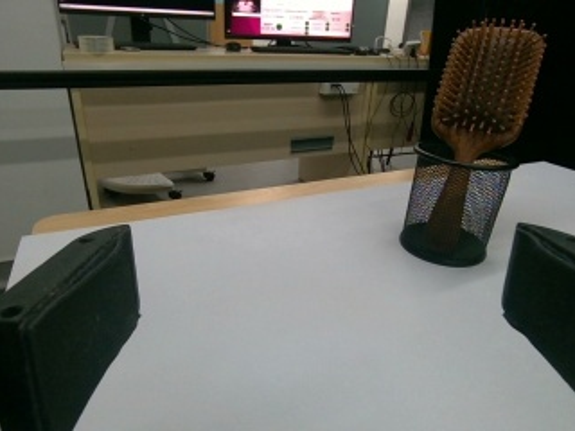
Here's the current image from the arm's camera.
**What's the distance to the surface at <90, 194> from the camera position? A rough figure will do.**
Roughly 135 centimeters

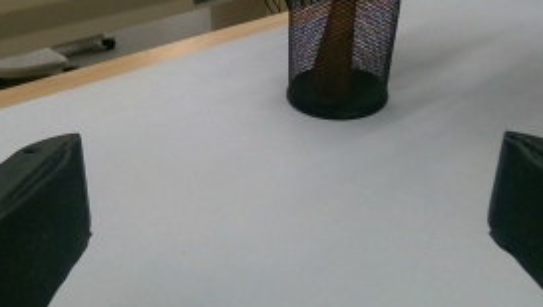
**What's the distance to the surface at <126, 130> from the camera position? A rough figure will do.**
Roughly 33 centimeters

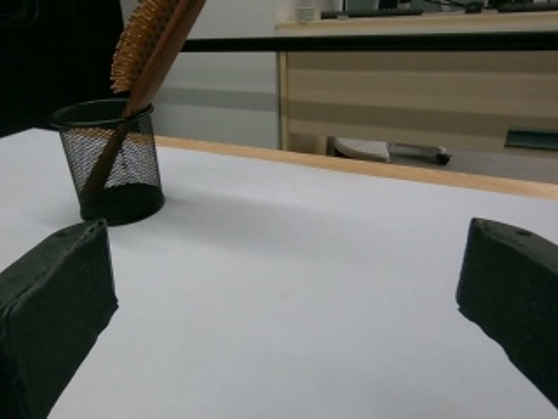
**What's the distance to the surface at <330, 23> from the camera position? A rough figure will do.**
Roughly 130 centimeters

